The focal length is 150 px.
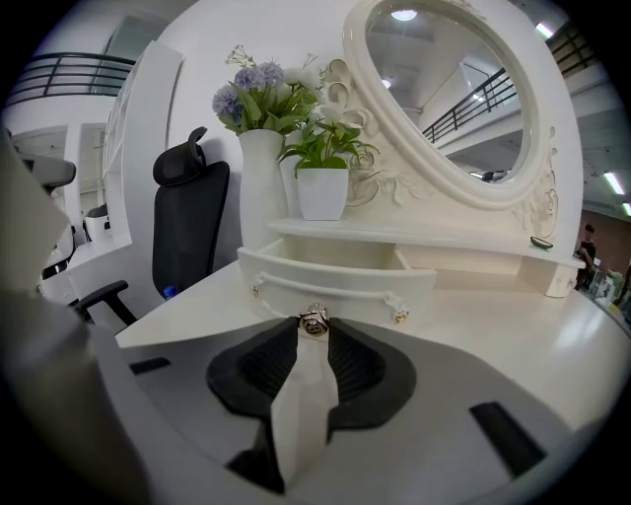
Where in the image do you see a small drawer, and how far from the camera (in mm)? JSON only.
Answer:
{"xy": [335, 278], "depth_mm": 108}

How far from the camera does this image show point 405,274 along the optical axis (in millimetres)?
97

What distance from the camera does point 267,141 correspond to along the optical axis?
0.204 meters

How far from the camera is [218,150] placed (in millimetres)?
414

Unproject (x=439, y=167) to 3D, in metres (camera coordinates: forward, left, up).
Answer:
(0.193, -0.212, 0.137)

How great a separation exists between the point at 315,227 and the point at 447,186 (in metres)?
0.251

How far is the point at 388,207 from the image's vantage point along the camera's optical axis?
24.9cm

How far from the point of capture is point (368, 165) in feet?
0.727

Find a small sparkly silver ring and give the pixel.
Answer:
(315, 320)

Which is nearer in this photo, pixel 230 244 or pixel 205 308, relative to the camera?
pixel 205 308

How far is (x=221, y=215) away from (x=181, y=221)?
214mm

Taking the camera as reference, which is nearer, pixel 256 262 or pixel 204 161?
pixel 256 262

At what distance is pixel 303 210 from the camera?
0.193m

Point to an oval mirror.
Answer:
[454, 88]

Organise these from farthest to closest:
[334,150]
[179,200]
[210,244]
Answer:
[179,200] > [210,244] > [334,150]

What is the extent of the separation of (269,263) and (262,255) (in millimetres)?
11

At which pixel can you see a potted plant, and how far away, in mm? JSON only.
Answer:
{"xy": [323, 187], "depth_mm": 178}

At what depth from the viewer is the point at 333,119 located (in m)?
0.155

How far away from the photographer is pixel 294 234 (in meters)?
0.175

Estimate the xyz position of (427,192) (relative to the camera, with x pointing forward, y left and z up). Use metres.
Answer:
(0.224, -0.203, 0.099)

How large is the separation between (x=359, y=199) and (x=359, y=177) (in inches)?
1.60
